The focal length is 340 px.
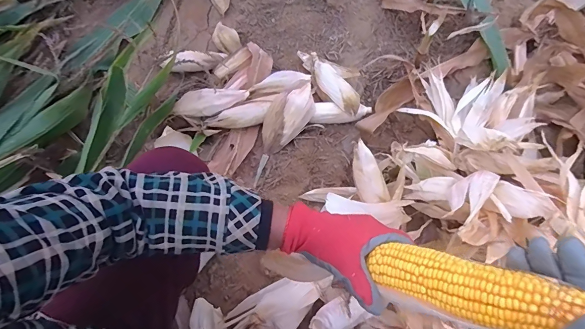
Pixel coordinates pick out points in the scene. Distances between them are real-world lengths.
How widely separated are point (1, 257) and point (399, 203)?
2.116 feet

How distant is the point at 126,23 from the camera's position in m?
1.035

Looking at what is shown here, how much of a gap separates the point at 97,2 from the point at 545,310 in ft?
4.381

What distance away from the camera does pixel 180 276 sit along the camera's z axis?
49.3 centimetres

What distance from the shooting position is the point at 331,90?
2.835 feet

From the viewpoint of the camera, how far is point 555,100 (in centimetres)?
94.8

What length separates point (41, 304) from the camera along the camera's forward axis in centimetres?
26.9

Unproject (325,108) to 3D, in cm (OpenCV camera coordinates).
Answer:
(8.2, -13.9, 85.7)

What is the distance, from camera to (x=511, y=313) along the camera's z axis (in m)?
0.259

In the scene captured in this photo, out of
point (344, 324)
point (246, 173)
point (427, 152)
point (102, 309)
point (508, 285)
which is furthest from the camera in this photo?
point (246, 173)

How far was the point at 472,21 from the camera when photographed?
37.36 inches

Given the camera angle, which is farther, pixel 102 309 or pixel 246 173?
pixel 246 173

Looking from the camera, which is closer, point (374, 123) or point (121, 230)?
point (121, 230)

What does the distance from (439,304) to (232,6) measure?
1058 mm

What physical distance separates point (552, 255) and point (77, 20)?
51.60 inches

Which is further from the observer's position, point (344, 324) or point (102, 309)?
point (344, 324)

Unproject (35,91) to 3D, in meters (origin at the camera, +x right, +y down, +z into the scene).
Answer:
(-0.667, -0.189, 0.887)

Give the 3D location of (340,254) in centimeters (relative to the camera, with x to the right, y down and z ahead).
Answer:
(4.9, 9.3, 35.2)

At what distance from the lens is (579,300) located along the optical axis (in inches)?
9.47

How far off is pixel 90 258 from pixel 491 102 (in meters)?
0.902

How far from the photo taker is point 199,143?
895 mm

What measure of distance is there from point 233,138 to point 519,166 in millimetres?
673

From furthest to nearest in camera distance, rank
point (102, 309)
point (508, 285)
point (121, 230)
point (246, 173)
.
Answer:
point (246, 173) > point (102, 309) > point (121, 230) > point (508, 285)
